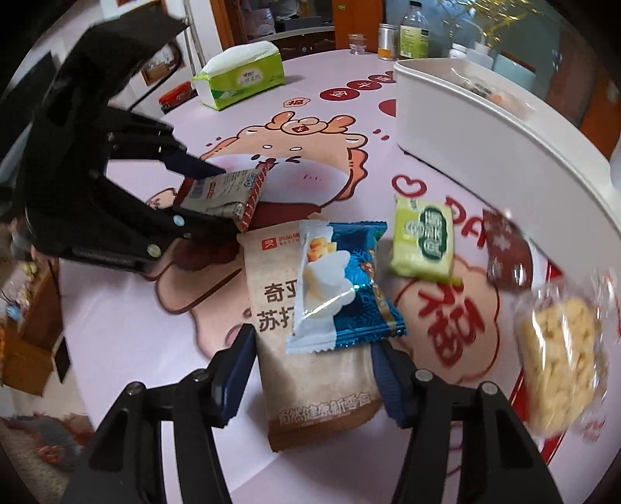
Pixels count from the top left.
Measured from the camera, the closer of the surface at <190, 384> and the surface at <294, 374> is the surface at <190, 384>.
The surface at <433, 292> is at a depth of 13.3 cm.
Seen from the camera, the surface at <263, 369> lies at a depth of 10.4 cm.
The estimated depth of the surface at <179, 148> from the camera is 14.3 cm.
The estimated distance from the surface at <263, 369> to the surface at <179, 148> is 16.3 cm.
